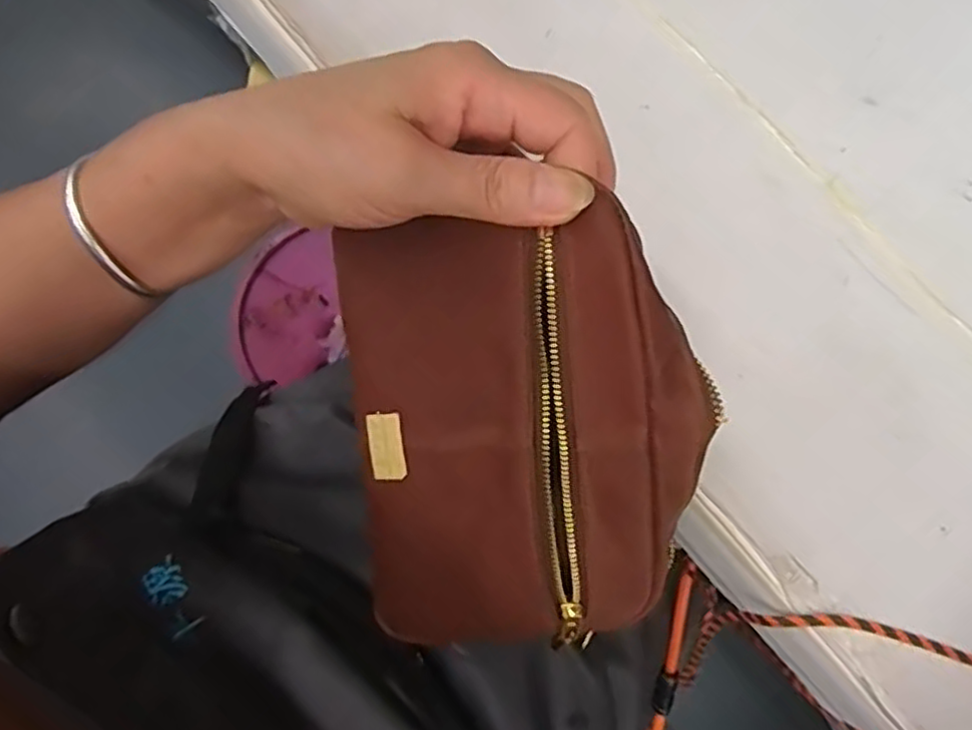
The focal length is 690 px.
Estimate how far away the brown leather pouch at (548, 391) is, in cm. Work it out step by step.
Edge pixels: (598, 190), (595, 631)
Actual size ≈ 16.7 cm
Size in pixels = √((598 - 595)² + (631 - 190)²) = 441 px
Distance from the camera = focal length × actual size / size in pixels = 690 × 16.7 / 441 = 26.1 cm
